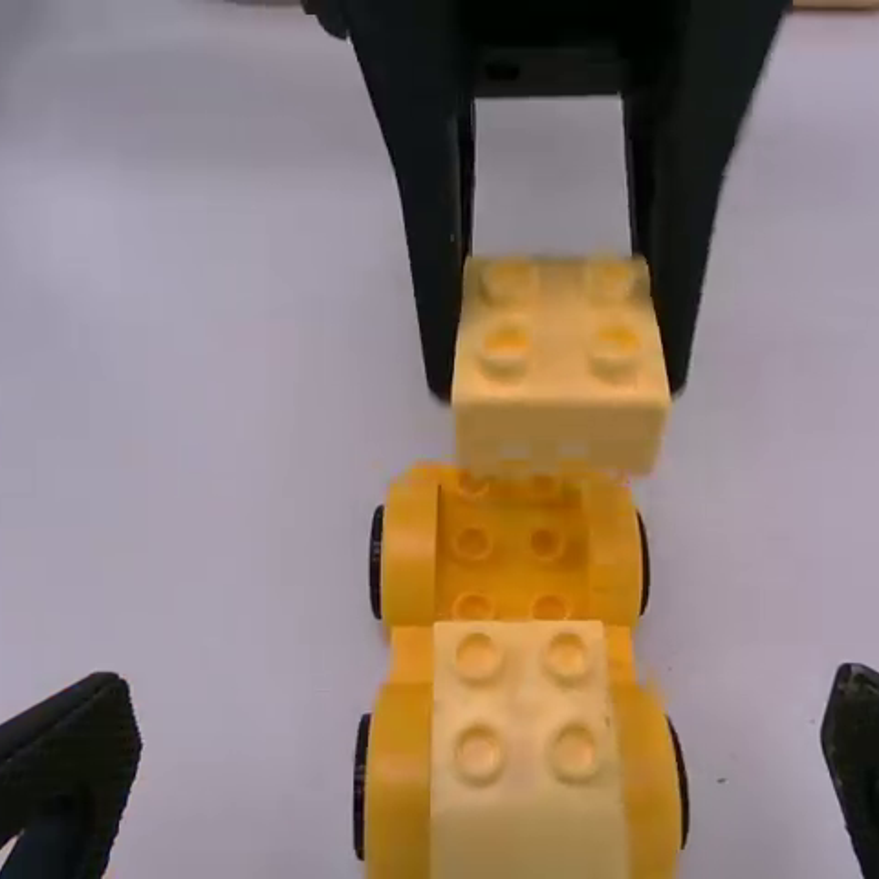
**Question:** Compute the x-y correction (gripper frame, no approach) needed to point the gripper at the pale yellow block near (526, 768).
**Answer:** right: 8 millimeters; down: 27 millimeters

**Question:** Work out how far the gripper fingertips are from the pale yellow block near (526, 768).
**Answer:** approx 31 millimeters

